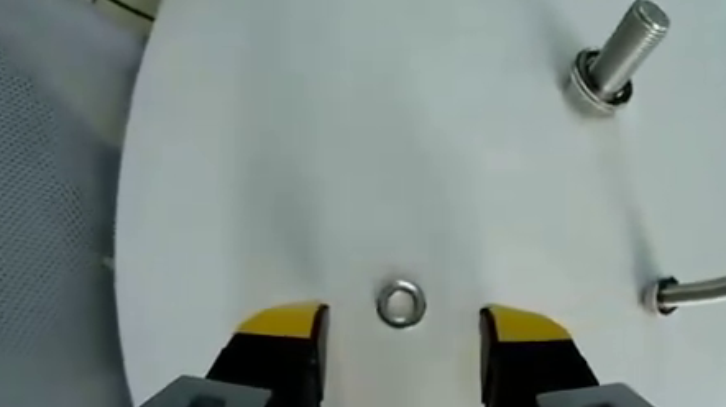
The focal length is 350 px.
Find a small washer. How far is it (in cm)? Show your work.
Position in the image: (399, 299)
Endpoints: (376, 303), (426, 303)
Size in pixels = 426 - 376 = 50 px
True size: about 1.9 cm
Distance = focal length * true size / size in pixels = 350 * 1.9 / 50 = 13.3 cm
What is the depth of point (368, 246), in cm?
13.7
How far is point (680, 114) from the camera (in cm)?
15.7
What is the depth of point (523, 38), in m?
0.177
